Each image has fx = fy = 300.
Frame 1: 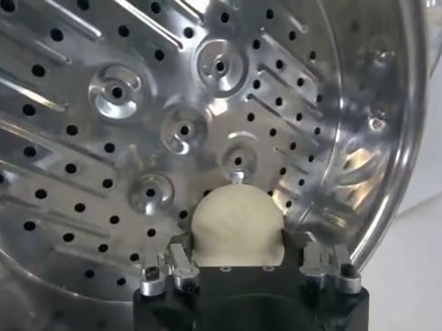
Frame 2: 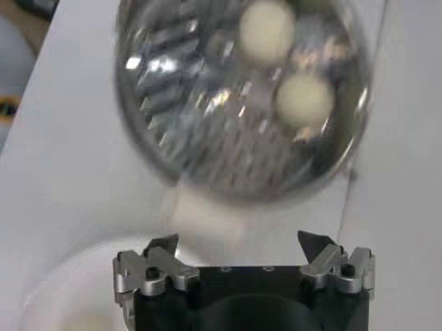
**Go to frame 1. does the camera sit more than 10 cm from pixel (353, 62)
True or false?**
True

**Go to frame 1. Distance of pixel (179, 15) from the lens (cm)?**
19.2 cm

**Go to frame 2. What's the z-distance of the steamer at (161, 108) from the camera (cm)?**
34.7 cm

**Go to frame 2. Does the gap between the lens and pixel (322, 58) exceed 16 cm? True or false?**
True

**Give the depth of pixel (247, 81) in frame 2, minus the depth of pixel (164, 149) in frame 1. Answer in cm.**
17.3 cm

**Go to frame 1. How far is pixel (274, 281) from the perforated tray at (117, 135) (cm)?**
13.3 cm

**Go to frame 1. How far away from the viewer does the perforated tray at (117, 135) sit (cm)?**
19.7 cm

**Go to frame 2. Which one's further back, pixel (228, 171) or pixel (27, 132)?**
Pixel (27, 132)

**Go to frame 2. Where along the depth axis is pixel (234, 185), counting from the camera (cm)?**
37.0 cm

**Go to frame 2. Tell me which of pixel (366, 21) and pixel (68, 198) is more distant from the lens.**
Pixel (366, 21)

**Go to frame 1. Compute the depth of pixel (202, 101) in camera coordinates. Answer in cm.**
21.2 cm

